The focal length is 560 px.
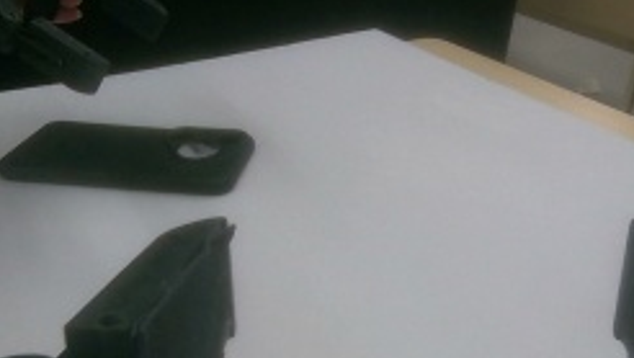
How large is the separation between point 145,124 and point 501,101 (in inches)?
12.32

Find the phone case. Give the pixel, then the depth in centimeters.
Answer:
[127,158], 41.1 centimeters

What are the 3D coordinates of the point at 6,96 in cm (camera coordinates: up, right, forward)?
(7.1, -27.0, 52.7)

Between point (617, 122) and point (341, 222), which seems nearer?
point (341, 222)

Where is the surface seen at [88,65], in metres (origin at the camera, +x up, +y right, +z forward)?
(0.058, -0.117, 0.308)

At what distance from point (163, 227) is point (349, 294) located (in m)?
0.127

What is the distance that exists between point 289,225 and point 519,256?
0.139 m

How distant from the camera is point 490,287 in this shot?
0.958ft

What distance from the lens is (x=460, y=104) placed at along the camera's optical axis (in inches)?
20.06

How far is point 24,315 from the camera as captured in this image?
0.287m

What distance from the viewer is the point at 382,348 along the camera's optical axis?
0.844 ft

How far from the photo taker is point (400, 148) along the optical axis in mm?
435

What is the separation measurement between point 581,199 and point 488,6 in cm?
127.3

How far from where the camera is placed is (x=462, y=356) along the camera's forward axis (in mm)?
251

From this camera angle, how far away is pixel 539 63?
2.453 metres

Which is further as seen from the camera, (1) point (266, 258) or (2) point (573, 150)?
(2) point (573, 150)

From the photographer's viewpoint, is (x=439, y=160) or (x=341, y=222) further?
(x=439, y=160)

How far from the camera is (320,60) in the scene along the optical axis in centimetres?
60.6
